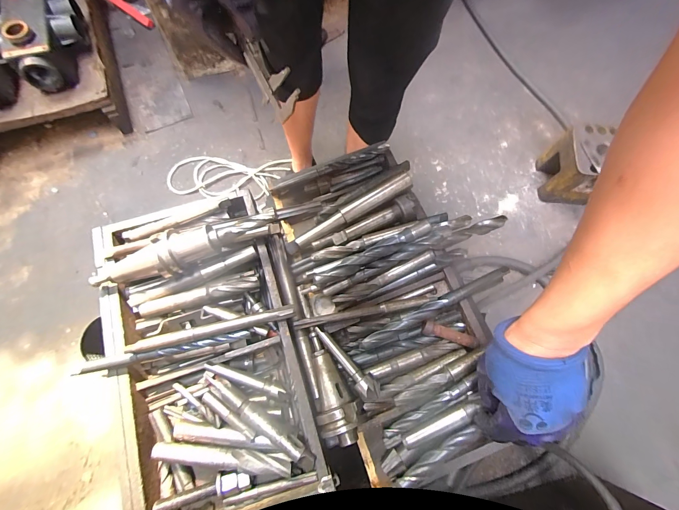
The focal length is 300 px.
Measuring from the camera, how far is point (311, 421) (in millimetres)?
376

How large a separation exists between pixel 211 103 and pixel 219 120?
74 millimetres

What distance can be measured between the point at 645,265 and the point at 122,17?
1.605 m

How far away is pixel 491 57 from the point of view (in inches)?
45.20

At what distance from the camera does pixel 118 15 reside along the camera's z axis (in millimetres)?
1115

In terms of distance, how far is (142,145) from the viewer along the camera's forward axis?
0.996 metres

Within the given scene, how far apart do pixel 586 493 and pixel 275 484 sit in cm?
67.5

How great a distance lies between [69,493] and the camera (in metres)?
0.729

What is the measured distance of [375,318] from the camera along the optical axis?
0.442 meters

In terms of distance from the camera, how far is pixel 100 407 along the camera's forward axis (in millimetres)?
811

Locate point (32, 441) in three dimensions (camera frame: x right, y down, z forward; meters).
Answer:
(-0.750, 0.457, 0.746)

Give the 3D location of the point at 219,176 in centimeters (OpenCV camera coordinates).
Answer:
(-38.6, -25.3, 98.2)

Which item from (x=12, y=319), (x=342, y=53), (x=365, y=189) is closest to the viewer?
(x=365, y=189)

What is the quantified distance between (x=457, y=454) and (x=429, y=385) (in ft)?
0.280

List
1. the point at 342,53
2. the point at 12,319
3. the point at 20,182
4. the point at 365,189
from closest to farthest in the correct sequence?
1. the point at 365,189
2. the point at 12,319
3. the point at 20,182
4. the point at 342,53

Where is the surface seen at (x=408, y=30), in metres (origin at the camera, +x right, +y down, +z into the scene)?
(0.112, -0.364, 0.496)

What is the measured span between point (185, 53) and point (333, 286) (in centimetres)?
103.6

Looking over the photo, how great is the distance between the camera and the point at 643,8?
1248 millimetres

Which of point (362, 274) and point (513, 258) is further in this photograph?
point (513, 258)

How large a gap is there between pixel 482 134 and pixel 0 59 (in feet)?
4.605

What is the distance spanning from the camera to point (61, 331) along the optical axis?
32.66 inches

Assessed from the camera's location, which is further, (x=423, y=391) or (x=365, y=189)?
(x=365, y=189)

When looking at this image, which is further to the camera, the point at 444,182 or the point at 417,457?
the point at 444,182
